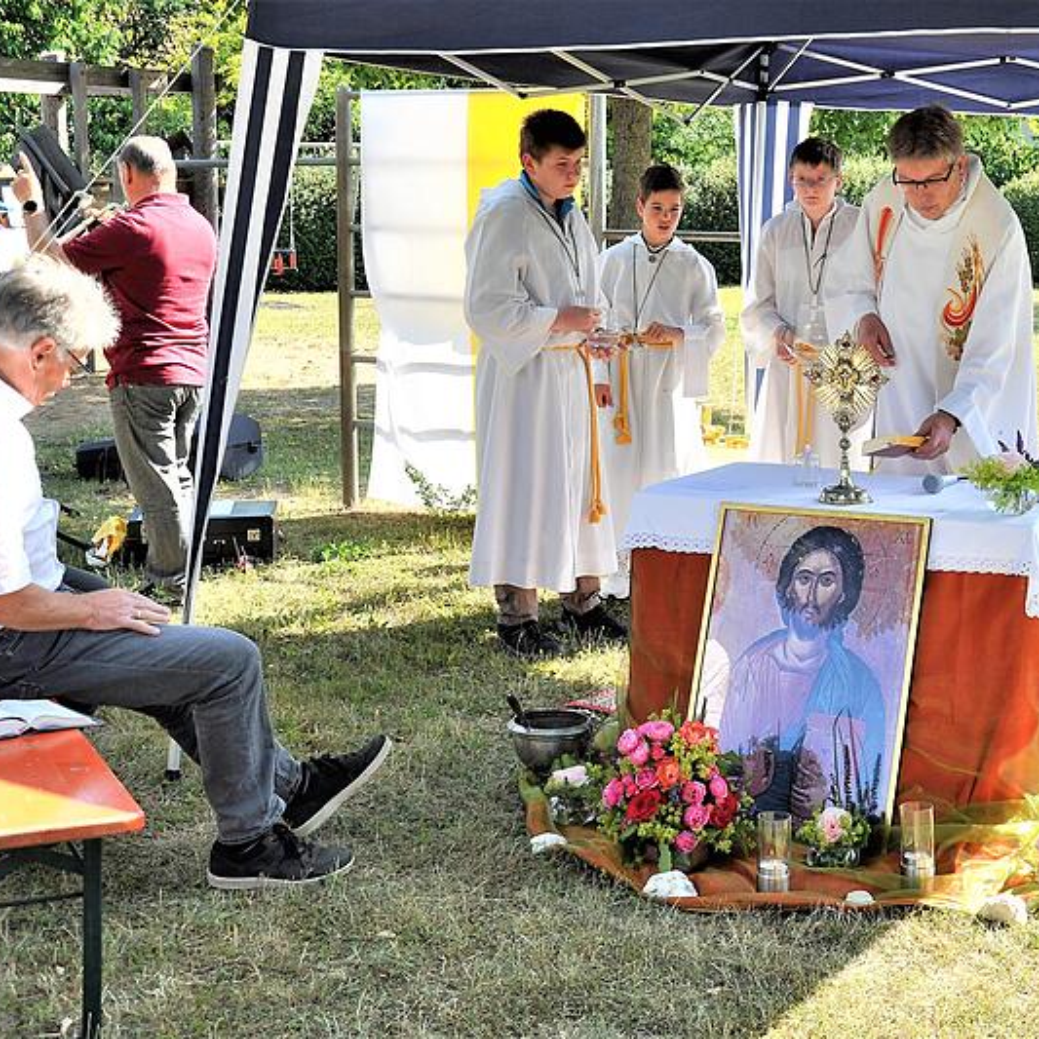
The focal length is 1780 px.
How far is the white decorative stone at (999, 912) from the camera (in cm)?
427.7
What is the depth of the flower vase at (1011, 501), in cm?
465.2
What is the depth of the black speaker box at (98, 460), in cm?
1051.6
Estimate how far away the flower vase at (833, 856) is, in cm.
451.6
